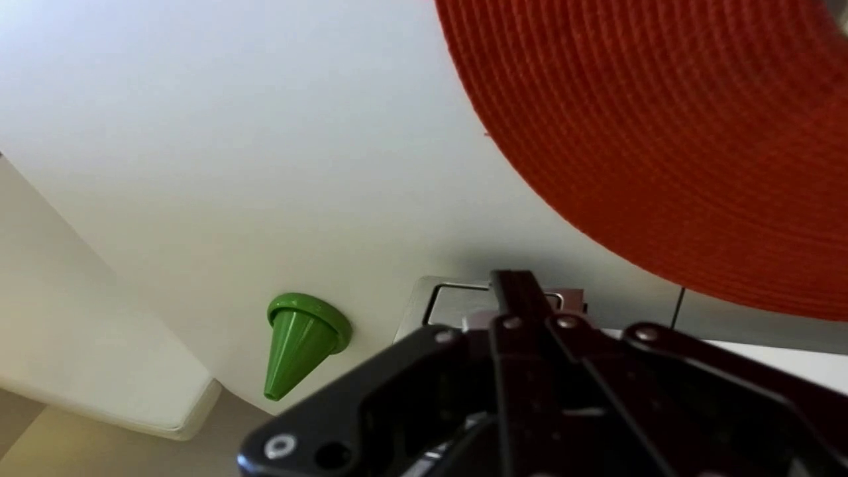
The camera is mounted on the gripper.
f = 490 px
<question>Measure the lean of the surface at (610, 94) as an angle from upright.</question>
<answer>88 degrees</answer>
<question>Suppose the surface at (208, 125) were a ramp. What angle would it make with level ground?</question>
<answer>0 degrees</answer>
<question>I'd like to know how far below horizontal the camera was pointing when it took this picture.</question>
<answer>41 degrees</answer>
